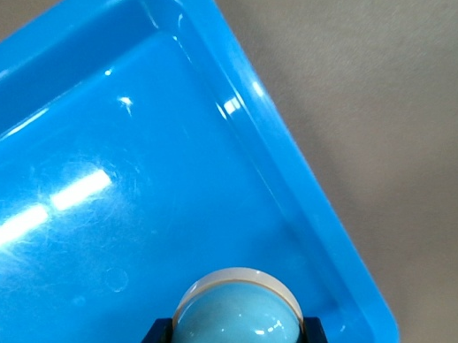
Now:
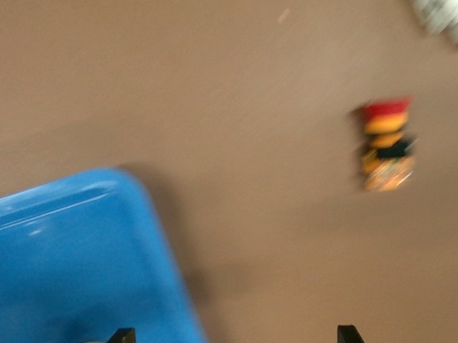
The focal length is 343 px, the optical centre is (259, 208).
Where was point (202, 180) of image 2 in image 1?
out of view
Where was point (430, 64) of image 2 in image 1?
out of view
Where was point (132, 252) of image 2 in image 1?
[209, 128]
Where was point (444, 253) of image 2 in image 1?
out of view
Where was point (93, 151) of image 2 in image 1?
out of view
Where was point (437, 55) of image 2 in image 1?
out of view
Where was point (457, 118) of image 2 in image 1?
out of view
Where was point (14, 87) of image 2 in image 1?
out of view
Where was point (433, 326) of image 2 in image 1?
out of view
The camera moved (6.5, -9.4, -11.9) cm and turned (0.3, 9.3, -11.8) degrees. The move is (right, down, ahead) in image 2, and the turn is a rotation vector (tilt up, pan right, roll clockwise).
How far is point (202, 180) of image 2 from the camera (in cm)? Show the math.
In image 1: out of view, so can't triangulate
Depth by eye ≈ 31.2 cm
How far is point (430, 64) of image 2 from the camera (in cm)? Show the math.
In image 1: out of view, so can't triangulate
Depth by eye ≈ 32.1 cm
